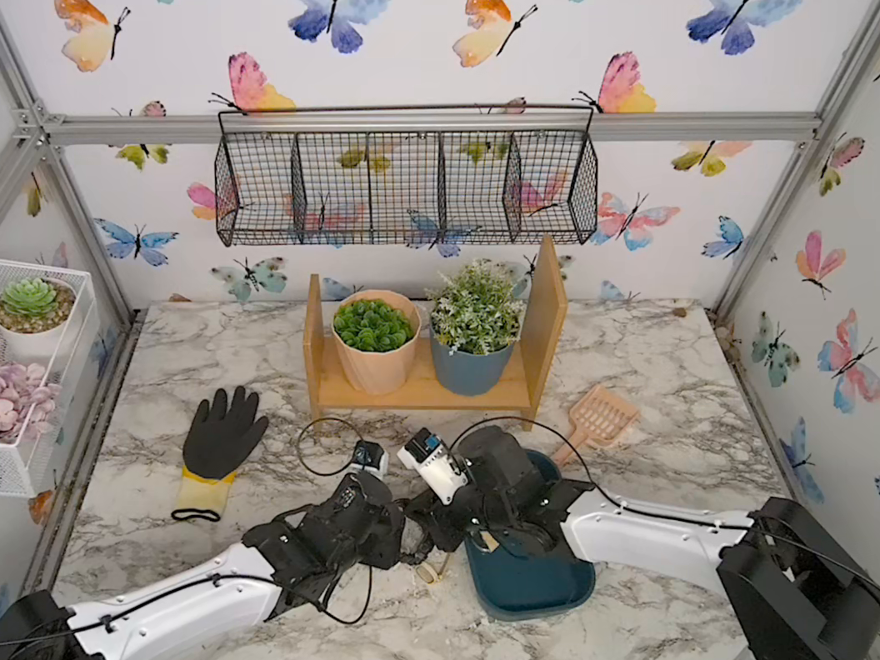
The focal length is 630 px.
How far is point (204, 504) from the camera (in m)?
0.957
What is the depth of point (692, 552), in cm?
51.3
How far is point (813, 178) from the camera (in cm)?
99.6
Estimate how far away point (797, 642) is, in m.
0.446
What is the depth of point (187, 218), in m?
1.098
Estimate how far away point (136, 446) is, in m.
1.040
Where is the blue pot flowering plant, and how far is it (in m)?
(475, 314), 0.902 m
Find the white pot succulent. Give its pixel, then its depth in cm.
(31, 317), 72.7 cm
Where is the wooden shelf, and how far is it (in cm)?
(551, 284), 85.6 cm
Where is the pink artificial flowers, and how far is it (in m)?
(11, 400), 0.639 m
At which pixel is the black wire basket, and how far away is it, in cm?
(533, 176), 99.6 cm
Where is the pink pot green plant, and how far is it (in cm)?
(376, 333), 93.0 cm
